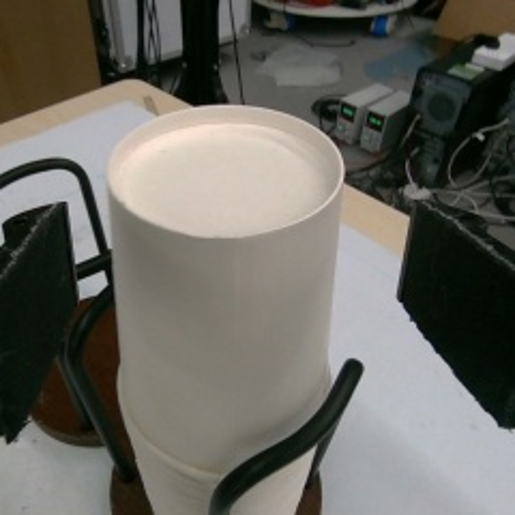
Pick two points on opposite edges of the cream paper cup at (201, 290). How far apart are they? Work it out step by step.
Physical size ≈ 5.4 cm
Edge pixels: (116, 290), (331, 290)
Size in the image = 331 - 116 = 215 px
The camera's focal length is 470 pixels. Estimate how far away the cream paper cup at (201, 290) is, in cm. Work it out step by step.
Depth = focal length * physical size / size in the image = 470 * 5.4 / 215 = 11.8 cm
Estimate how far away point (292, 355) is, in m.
0.120
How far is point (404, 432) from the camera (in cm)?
26.4
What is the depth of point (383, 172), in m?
1.581
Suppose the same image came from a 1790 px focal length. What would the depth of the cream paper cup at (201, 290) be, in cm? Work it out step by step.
Depth = focal length * physical size / size in the image = 1790 * 5.4 / 215 = 45.0 cm
